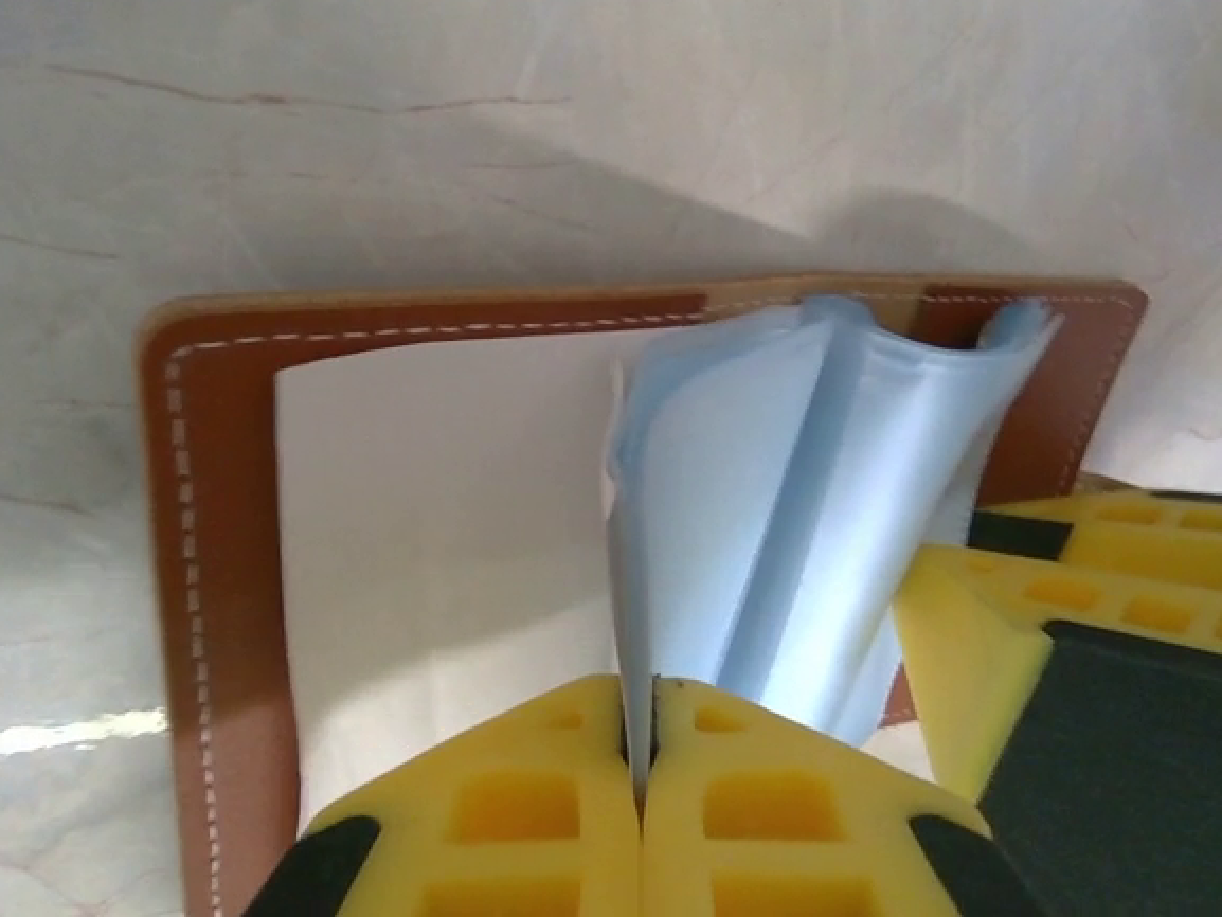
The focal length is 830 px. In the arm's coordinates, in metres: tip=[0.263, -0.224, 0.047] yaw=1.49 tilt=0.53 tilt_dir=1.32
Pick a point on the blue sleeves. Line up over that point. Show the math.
Blue sleeves: pixel (797, 515)
Spot straight below the gripper: (542, 583)
Offset right in the picture ≈ 0.035 m
Offset up in the picture ≈ 0.005 m
Picture right, in the arm's axes = (cos(yaw), sin(yaw)) = (cos(1.49), sin(1.49)) = (0.081, 0.997)
Picture up, in the arm's axes = (-sin(yaw), cos(yaw)) = (-0.997, 0.081)
Move = offset right · picture right + offset up · picture up = 0.035 · (0.081, 0.997) + 0.005 · (-0.997, 0.081) = (-0.002, 0.035) m
New position = tip + move = (0.263, -0.224) + (-0.002, 0.035) = (0.261, -0.189) m
Distance to move = √((-0.002)² + 0.035²) = 0.035 m
Lined up to begin with (within 0.02 m)? 0.035 ≥ 0.02, so no
